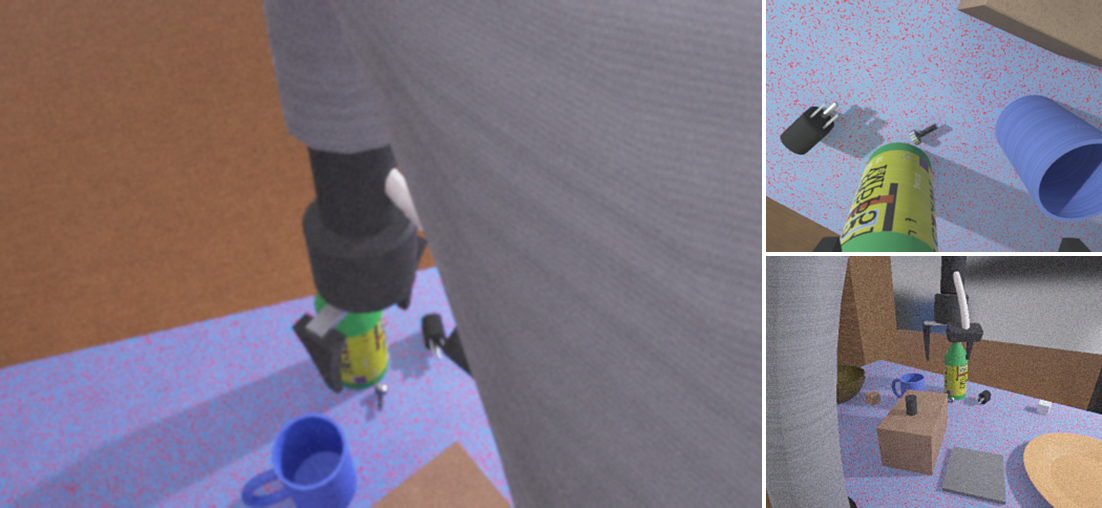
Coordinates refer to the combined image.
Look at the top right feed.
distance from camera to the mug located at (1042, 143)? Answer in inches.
roughly 6.3 inches
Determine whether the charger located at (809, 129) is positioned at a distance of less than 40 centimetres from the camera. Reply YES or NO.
YES
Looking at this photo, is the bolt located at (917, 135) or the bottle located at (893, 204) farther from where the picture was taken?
the bolt
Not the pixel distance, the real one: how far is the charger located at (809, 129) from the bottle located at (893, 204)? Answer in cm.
roughly 9.1 centimetres
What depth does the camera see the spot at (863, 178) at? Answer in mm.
roughly 199 millimetres
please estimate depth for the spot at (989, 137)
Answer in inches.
roughly 9.3 inches
